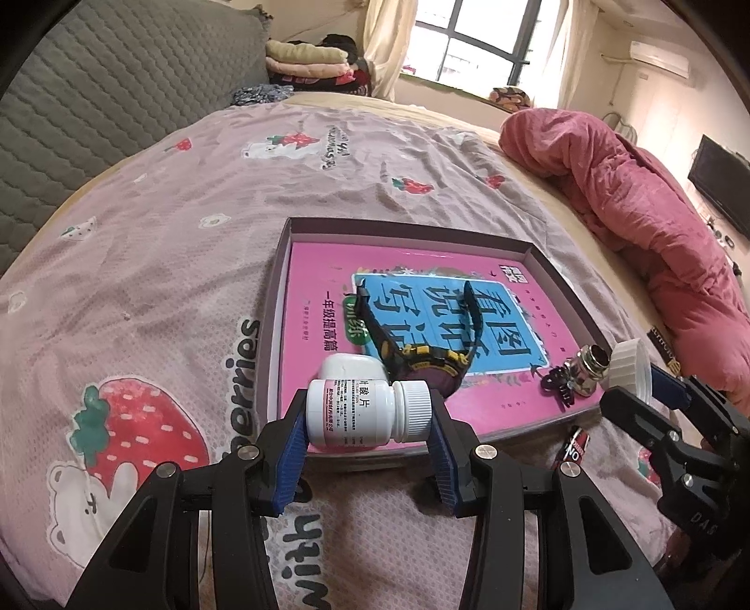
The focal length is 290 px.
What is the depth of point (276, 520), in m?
0.12
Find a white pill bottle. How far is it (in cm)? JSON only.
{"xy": [368, 413], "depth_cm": 9.9}
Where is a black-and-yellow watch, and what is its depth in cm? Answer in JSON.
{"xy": [422, 357], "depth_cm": 16.2}
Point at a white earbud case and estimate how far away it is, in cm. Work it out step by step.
Position in the image: (352, 366)
Endpoints: (321, 366), (383, 367)
Span in the image = sqrt((383 - 321)^2 + (367 - 366)^2) = 62 px
Real span ≈ 3.8 cm
Distance = focal length * real span / span in the image = 290 * 3.8 / 62 = 17.8 cm
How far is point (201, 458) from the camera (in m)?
0.13
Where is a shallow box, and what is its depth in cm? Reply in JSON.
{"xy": [413, 231], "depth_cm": 29.9}
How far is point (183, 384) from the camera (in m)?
0.16
